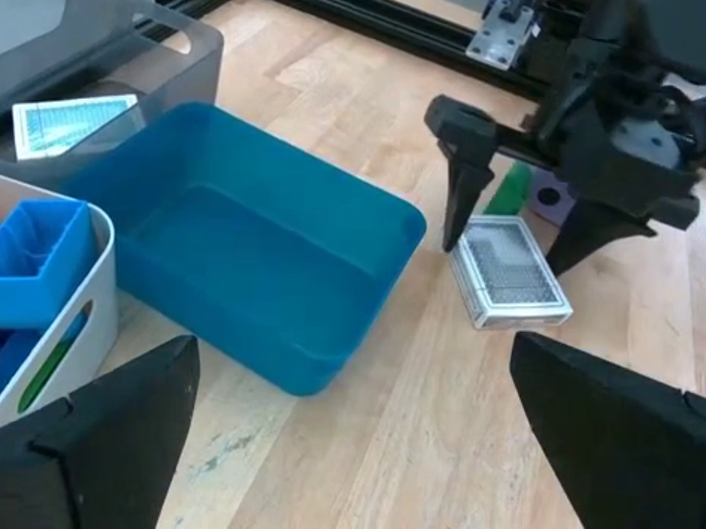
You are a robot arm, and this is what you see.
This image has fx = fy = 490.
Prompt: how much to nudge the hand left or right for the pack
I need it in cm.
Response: 13.4cm to the right, approximately.

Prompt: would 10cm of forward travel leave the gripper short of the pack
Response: yes

